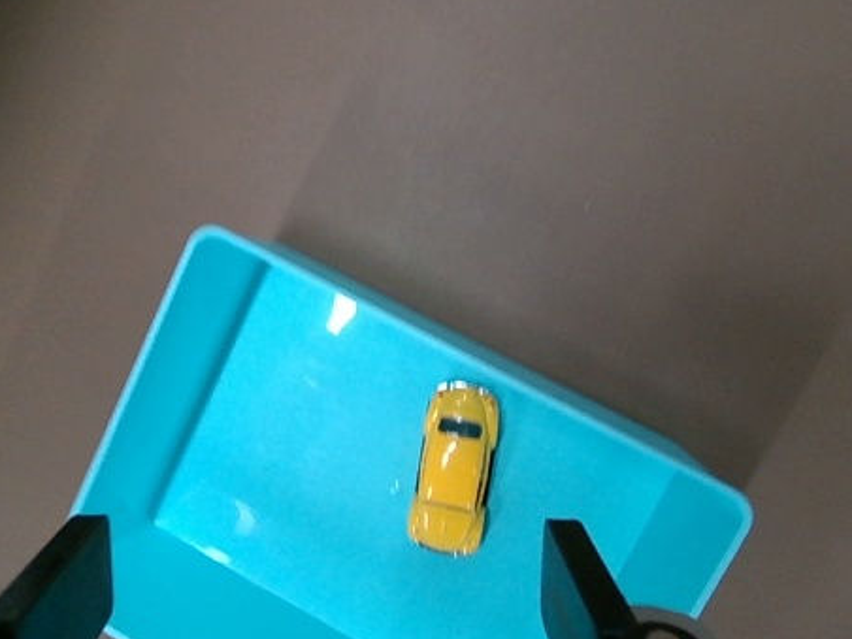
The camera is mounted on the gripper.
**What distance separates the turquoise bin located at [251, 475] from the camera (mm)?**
I'd say 501 mm.

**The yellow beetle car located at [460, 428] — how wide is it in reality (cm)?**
Around 4.2 cm across.

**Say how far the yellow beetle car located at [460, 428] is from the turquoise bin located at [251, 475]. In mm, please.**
157 mm

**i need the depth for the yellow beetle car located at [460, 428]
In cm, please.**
Looks like 43.9 cm.

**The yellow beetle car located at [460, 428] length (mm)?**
It's about 102 mm long.

